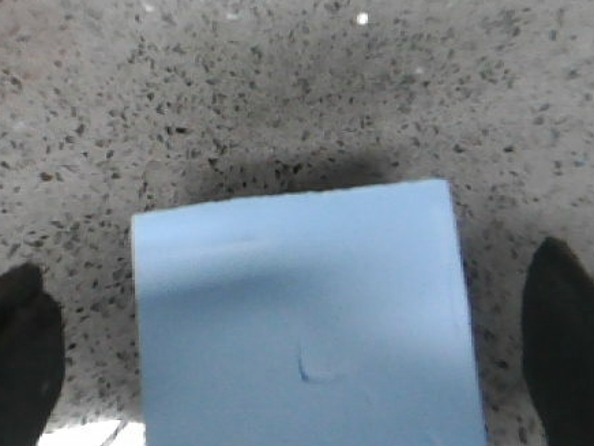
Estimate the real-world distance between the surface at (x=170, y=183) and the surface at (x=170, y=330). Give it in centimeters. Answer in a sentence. Taking depth into account, the surface at (x=170, y=183) and the surface at (x=170, y=330) are 6.8 centimetres apart.
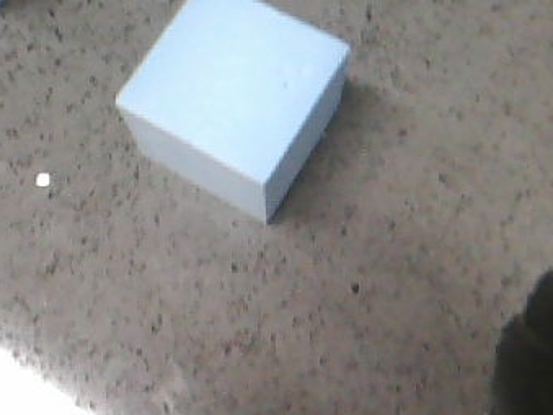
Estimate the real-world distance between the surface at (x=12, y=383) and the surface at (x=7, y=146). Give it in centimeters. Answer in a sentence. Taking depth into account, the surface at (x=12, y=383) and the surface at (x=7, y=146) are 9.5 centimetres apart.
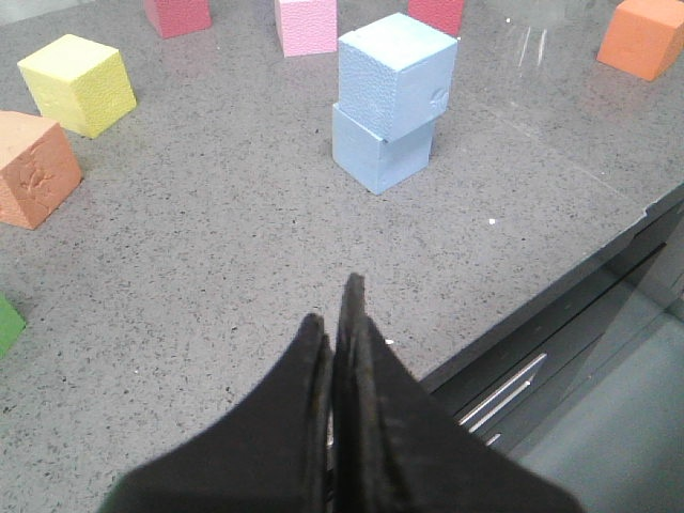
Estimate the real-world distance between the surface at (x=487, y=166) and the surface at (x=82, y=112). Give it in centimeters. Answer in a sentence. Taking depth into account, the surface at (x=487, y=166) and the surface at (x=82, y=112) are 35.6 centimetres apart.
